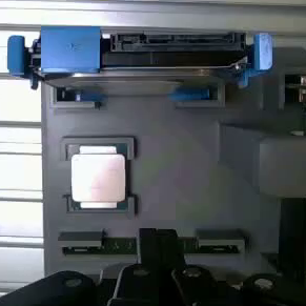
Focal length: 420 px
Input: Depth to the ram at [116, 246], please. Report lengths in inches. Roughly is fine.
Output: 13 inches
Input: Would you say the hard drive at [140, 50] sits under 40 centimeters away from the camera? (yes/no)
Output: yes
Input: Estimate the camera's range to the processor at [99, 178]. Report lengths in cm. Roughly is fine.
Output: 32 centimeters
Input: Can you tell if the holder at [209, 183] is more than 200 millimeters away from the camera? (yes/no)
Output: yes
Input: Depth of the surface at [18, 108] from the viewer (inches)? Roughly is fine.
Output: 13 inches
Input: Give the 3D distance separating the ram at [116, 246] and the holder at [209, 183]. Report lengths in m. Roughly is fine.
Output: 0.09 meters
